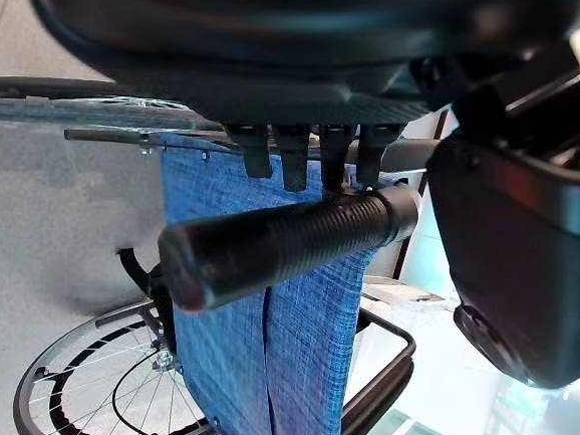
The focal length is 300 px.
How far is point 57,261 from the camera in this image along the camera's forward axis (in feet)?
2.300

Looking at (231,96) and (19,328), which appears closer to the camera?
(231,96)

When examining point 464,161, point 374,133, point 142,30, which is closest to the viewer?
point 142,30

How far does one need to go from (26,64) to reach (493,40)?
771mm

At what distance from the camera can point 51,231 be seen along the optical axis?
2.241 feet

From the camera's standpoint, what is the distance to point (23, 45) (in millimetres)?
570

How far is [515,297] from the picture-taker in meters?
0.065

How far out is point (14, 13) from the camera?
549 mm

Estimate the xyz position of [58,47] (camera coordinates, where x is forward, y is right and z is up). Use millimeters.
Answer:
(610, -433, 318)

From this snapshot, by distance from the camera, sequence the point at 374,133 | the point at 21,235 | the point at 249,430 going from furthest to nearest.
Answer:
1. the point at 21,235
2. the point at 249,430
3. the point at 374,133

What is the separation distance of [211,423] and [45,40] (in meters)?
0.726

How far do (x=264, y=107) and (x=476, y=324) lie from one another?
0.079 m

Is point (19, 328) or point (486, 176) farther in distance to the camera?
point (19, 328)

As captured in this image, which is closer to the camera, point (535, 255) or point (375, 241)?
point (535, 255)

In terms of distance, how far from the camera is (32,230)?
0.660 m

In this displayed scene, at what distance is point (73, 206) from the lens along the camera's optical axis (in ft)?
2.308

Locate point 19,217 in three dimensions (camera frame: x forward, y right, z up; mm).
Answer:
(640, -533, -1)

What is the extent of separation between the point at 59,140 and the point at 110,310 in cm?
41.8

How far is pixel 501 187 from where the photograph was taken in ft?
0.199

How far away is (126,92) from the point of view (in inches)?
14.30

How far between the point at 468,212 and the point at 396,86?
1.40 inches

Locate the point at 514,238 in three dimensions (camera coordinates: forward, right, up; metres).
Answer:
(0.061, 0.048, -0.004)

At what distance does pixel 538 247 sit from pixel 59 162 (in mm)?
814
